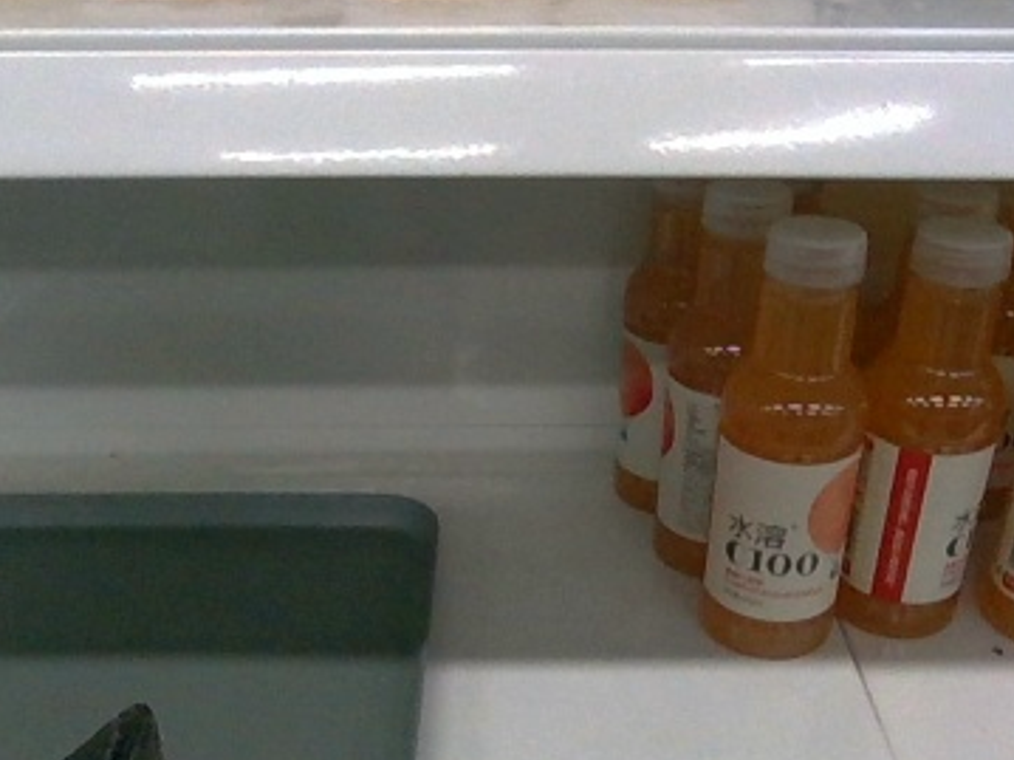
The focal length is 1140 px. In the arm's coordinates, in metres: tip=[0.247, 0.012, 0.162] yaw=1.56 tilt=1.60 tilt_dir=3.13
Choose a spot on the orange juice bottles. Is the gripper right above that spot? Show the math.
Orange juice bottles: pixel (919, 444)
Spot straight below the gripper: below the image
Offset right in the image: about 0.163 m
Offset up in the image: about 0.369 m
Image right, in the arm's axes = (cos(yaw), sin(yaw)) = (cos(1.56), sin(1.56)) = (0.011, 1.000)
Image up, in the arm's axes = (-sin(yaw), cos(yaw)) = (-1.000, 0.011)
Move = offset right * image right + offset up * image up = 0.163 * (0.011, 1.000) + 0.369 * (-1.000, 0.011) = (-0.367, 0.167) m
New position = tip + move = (0.247, 0.012) + (-0.367, 0.167) = (-0.120, 0.179) m
Length of the move = sqrt((-0.367)^2 + 0.167^2) = 0.403 m
Lined up (within 0.02 m)? 0.403 >= 0.02, so no
